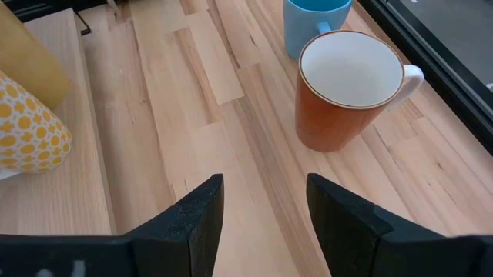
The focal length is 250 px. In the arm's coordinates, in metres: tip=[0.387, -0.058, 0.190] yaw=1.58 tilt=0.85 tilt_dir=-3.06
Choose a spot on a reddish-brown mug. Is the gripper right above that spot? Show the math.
Reddish-brown mug: at (347, 91)
Spot straight below the gripper: (270, 237)
Error right in the image ≈ 0.072 m
Error up in the image ≈ 0.106 m
Image right, in the arm's axes = (cos(yaw), sin(yaw)) = (cos(1.58), sin(1.58)) = (-0.009, 1.000)
Image up, in the arm's axes = (-sin(yaw), cos(yaw)) = (-1.000, -0.009)
Move = error right · image right + error up · image up = 0.072 · (-0.009, 1.000) + 0.106 · (-1.000, -0.009) = (-0.107, 0.071) m
New position = tip + move = (0.387, -0.058) + (-0.107, 0.071) = (0.280, 0.013) m
Distance to move = √((-0.107)² + 0.071²) = 0.128 m
Lined up (within 0.02 m)? 0.128 ≥ 0.02, so no
